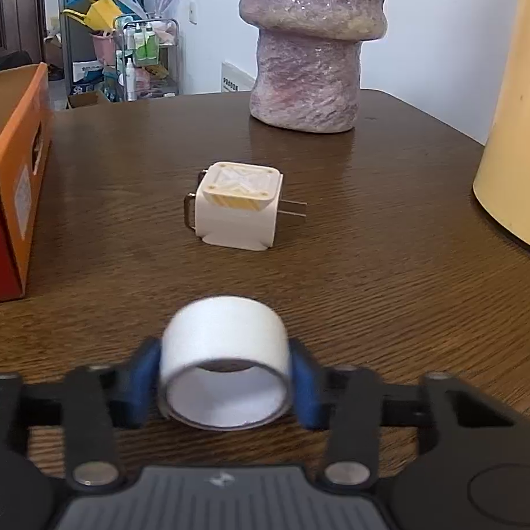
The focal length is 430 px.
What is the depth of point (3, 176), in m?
0.168
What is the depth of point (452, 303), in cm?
20.3
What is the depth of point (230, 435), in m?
0.133
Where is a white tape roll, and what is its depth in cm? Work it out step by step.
Position in the image: (223, 347)
Opposite edges: (160, 363), (289, 363)
Apparent size = 289 - 160 = 129 px
Real size ≈ 3.6 cm
Distance = focal length × real size / apparent size = 430 × 3.6 / 129 = 12.0 cm
